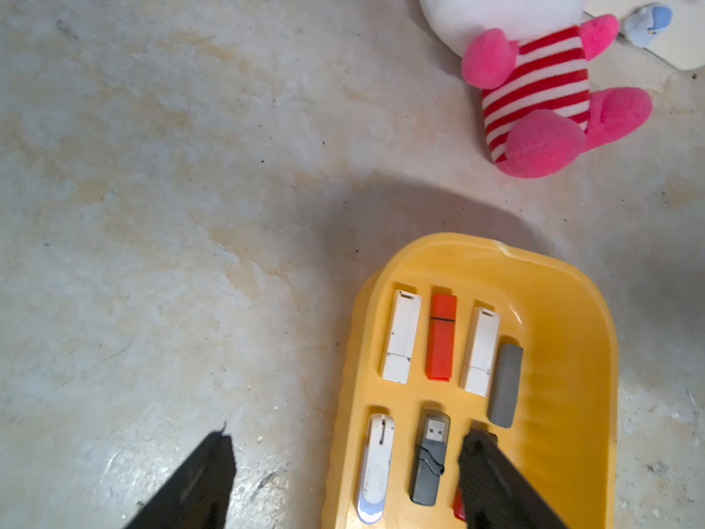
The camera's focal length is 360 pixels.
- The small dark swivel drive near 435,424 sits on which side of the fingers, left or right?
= right
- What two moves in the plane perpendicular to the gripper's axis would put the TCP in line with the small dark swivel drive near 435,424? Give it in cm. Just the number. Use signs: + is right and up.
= [5, -12]
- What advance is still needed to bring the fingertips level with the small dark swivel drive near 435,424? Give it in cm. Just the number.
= 10
